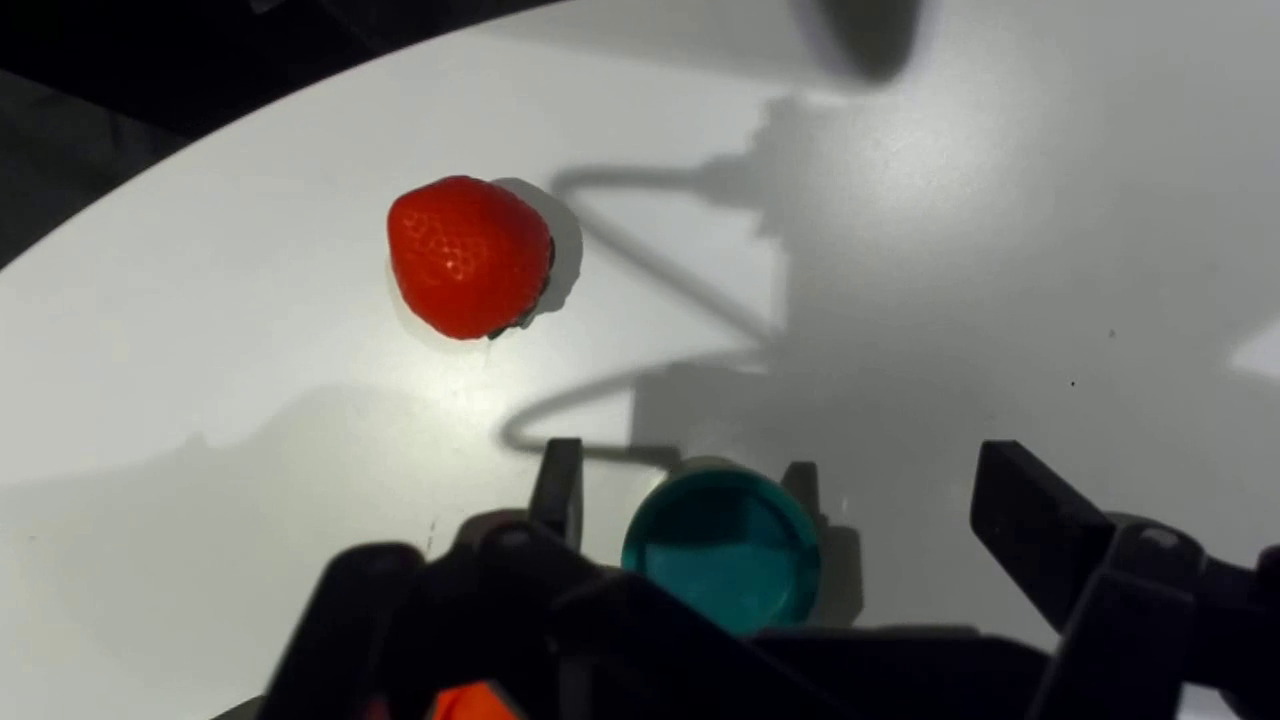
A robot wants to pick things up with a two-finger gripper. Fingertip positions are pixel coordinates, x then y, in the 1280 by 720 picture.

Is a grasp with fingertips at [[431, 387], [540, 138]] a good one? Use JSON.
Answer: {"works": true}

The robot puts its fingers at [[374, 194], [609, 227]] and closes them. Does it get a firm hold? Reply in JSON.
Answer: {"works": true}

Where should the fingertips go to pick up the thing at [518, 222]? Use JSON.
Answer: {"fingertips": [[461, 371], [508, 154]]}

